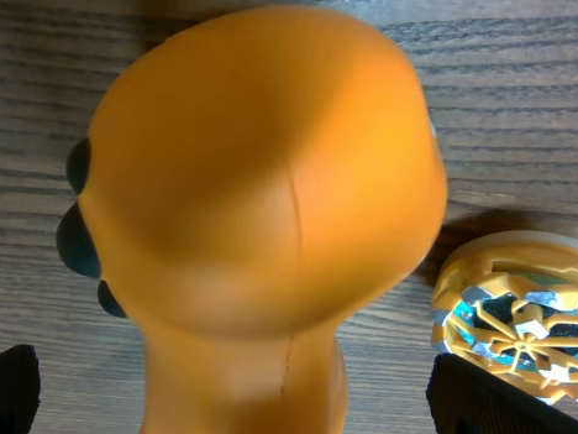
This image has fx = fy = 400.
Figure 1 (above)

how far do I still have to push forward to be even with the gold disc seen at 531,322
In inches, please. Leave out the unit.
0.5
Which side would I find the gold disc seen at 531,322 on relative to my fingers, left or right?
right
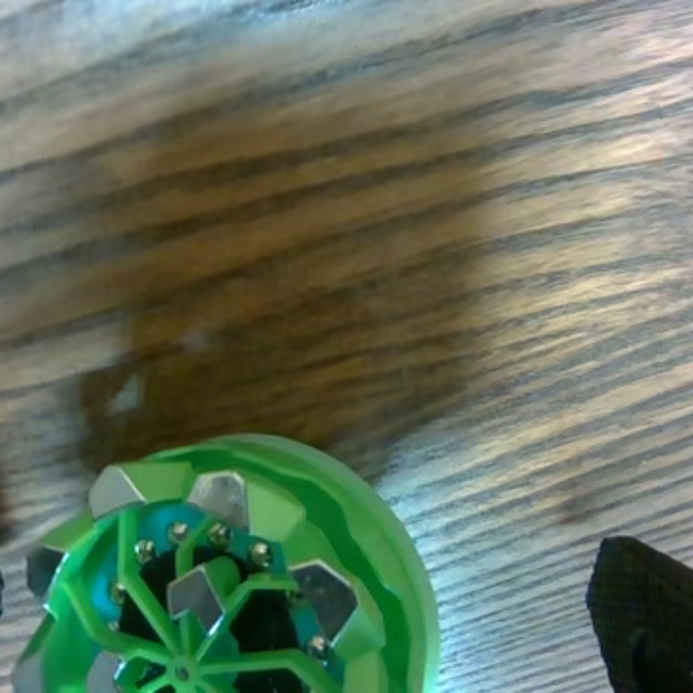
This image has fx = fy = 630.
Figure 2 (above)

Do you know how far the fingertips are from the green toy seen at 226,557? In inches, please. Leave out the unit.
0.9
